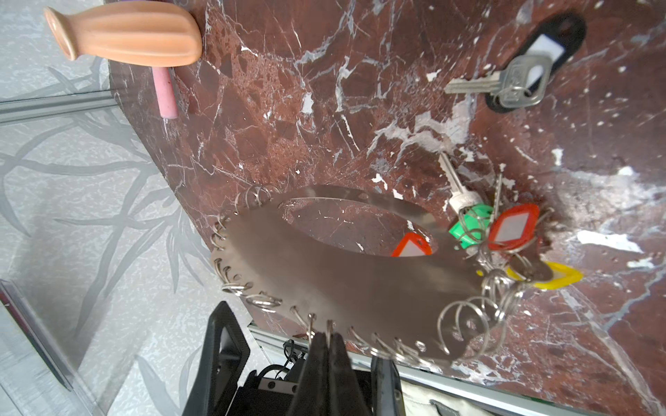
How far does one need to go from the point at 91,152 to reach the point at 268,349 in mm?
697

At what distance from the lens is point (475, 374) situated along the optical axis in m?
0.256

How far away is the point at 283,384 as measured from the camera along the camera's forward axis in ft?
0.625

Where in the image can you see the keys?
(511, 231)

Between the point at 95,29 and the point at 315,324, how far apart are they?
0.321 metres

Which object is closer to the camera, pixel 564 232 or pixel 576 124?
pixel 576 124

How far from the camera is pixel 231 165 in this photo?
15.08 inches

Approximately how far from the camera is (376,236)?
10.18 inches

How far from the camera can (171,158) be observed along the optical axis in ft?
1.739

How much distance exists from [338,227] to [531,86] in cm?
20.6

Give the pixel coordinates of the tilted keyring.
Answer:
(324,280)

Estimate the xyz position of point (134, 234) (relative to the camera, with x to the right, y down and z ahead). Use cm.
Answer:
(-50.7, 6.2, 62.4)

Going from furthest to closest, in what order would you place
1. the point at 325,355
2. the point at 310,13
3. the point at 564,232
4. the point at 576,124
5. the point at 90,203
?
the point at 90,203, the point at 310,13, the point at 564,232, the point at 576,124, the point at 325,355

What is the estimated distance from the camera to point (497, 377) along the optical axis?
239 mm

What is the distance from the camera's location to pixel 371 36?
6.95 inches

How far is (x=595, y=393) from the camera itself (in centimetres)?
18.8

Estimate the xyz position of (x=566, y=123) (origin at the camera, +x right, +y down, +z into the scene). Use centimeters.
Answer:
(13.9, -4.6, 13.4)

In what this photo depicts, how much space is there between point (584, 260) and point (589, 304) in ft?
0.114

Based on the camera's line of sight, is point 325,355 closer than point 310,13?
Yes
